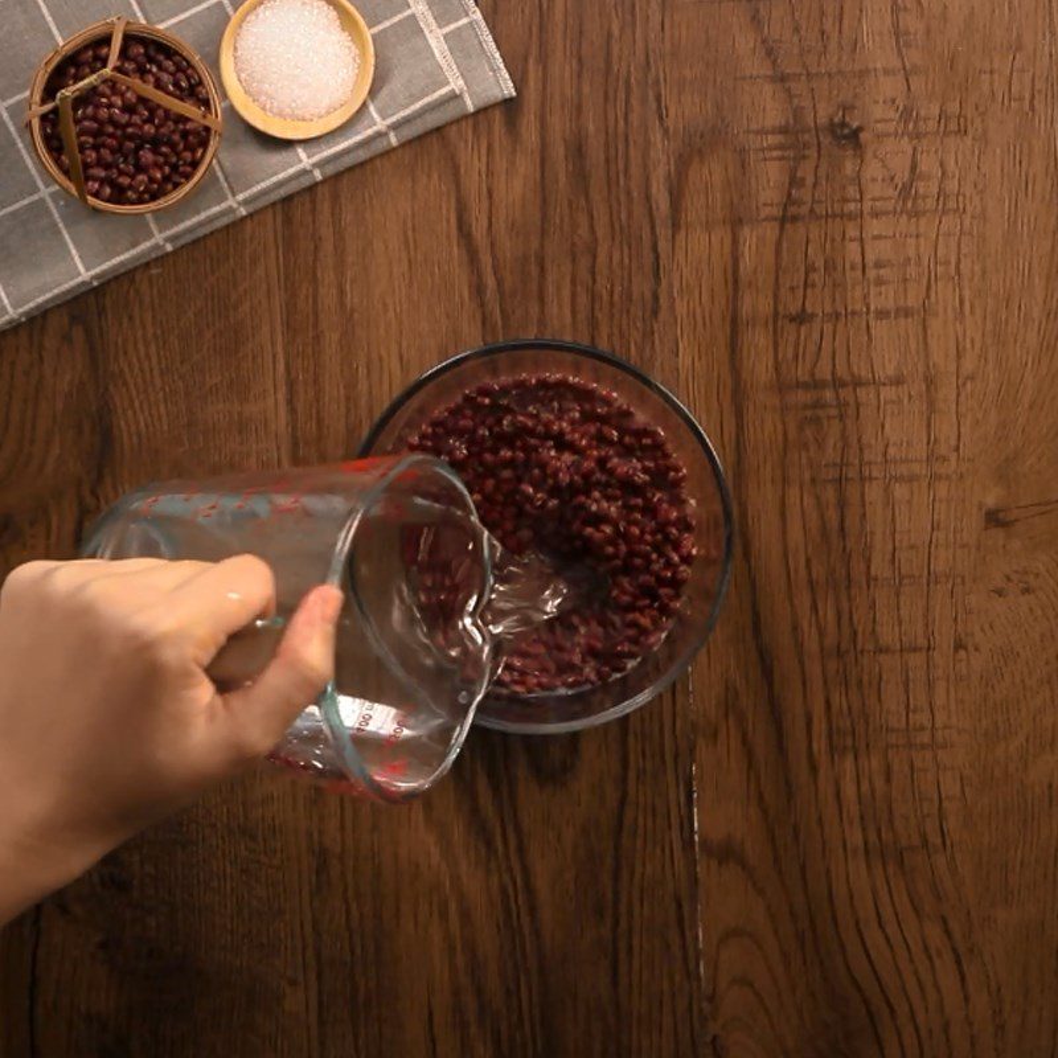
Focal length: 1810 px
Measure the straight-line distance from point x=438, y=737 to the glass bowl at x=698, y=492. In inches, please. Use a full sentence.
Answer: The actual distance between point x=438, y=737 and the glass bowl at x=698, y=492 is close to 6.5 inches.
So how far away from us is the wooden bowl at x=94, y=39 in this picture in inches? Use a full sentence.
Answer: The range from the camera to the wooden bowl at x=94, y=39 is 31.6 inches.
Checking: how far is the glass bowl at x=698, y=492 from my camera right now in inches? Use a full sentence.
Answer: The glass bowl at x=698, y=492 lies at roughly 31.6 inches from the camera.
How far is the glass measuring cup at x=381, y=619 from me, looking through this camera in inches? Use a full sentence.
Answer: Relative to the camera, the glass measuring cup at x=381, y=619 sits at a depth of 29.1 inches.
